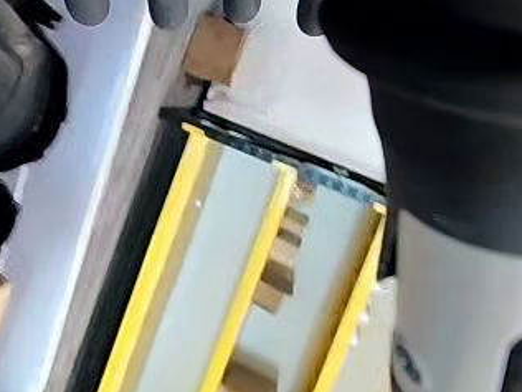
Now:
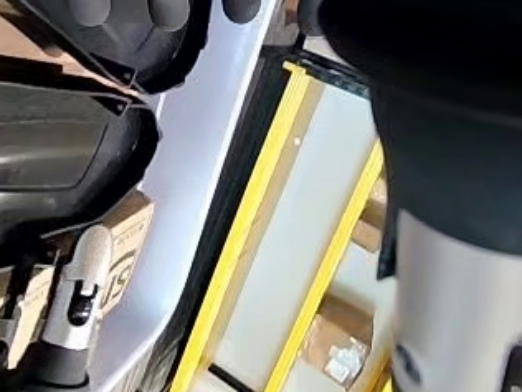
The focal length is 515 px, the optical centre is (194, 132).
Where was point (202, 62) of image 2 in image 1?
[63, 136]
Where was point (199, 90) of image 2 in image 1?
[62, 163]
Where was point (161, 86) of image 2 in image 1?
[12, 163]
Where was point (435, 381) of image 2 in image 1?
on the gripper
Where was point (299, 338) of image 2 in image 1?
out of view
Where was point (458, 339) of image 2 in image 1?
on the gripper
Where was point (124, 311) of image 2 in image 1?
out of view
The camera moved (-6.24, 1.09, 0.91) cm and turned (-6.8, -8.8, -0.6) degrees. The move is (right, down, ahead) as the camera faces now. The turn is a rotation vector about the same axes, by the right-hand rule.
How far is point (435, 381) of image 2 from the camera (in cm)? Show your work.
Match in image 1: it moves with the camera, so can't triangulate
Depth by eye: about 7.5 cm
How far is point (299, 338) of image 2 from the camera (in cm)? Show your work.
Match in image 1: out of view, so can't triangulate
Depth by eye: about 162.7 cm
